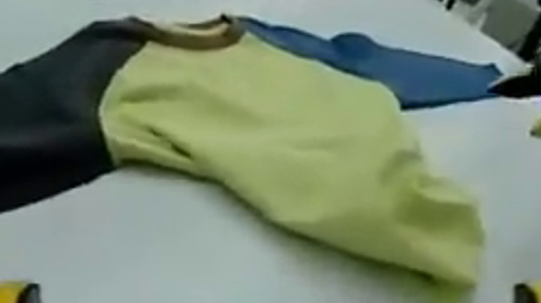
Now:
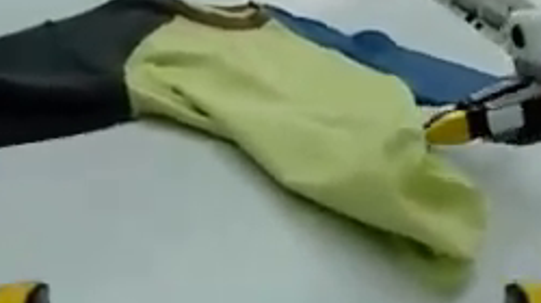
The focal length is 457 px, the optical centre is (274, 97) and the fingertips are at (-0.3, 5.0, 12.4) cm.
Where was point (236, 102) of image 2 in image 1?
[218, 136]
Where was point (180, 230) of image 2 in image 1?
[175, 286]
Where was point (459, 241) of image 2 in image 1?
[459, 264]
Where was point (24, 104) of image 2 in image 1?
[0, 168]
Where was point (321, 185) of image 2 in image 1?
[315, 221]
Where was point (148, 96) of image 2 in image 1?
[126, 142]
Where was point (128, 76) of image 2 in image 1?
[104, 121]
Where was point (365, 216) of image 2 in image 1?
[362, 249]
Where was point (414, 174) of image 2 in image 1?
[410, 198]
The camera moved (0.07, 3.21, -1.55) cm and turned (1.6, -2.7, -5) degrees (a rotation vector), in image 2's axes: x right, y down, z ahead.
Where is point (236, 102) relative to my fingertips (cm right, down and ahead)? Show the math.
Same point in image 1: (218, 136)
Lens distortion: small
With the camera's turn undone = (218, 136) rotated by (-1.6, 2.7, 5) degrees = (236, 145)
Shift in y = 145 - 102 = 43 px
Pixels from centre = 145 - 97 = 48 px
Depth = (focal length * move down - pixels from centre * move ahead) / shift = (457 * 3.21 - 48 * (-1.55)) / 43 = (1466.97 - (-74.4)) / 43 = 1541.37 / 43 = 35.8 cm
Right of the camera = (x - centre x) * depth / focal length = (236 - 274) * 35.8 / 457 = -3.0 cm
Down from the camera = (y - centre y) * depth / focal length = (102 - 97) * 35.8 / 457 = 0.4 cm
Offset = (right, down, depth) - fingertips = (-3.0, 0.4, 35.8) - (-0.3, 5.0, 12.4) = (-2.7, -4.6, 23.4) cm
Would the fingertips close on that exact spot? no
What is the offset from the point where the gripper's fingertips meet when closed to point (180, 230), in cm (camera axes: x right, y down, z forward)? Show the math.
Same point in image 1: (175, 286)
Lens distortion: too large to triangulate
Depth: about 25.1 cm
Right of the camera: about -5.4 cm
Down from the camera: about 7.7 cm
Offset = (right, down, depth) - fingertips = (-5.4, 7.7, 25.1) - (-0.3, 5.0, 12.4) = (-5.1, 2.7, 12.7) cm
Would the fingertips close on that exact spot? no
